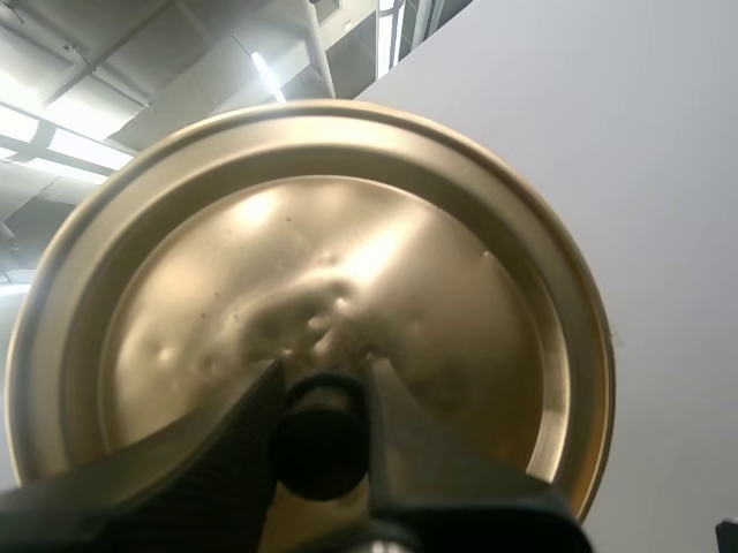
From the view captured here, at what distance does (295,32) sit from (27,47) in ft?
4.38

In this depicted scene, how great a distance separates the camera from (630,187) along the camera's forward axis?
42.8 cm

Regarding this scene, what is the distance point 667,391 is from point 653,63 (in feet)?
1.04

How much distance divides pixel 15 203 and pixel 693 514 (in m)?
3.02

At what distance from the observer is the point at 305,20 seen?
248.9cm

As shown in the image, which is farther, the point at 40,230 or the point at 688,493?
the point at 40,230

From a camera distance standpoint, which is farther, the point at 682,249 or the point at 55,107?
the point at 55,107

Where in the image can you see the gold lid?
(313, 278)

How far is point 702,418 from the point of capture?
437 mm

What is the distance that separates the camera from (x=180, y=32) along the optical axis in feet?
6.75

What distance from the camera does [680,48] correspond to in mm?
419

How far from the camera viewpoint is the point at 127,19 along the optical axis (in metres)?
1.81

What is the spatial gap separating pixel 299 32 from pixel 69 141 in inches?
54.14

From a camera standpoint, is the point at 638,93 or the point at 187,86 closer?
the point at 638,93

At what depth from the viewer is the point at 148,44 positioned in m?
2.01

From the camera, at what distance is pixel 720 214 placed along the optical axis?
16.79 inches

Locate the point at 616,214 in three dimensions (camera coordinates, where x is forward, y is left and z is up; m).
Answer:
(0.430, -0.231, 0.058)

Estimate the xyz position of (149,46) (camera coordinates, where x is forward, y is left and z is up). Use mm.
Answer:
(2027, 1040, 1047)
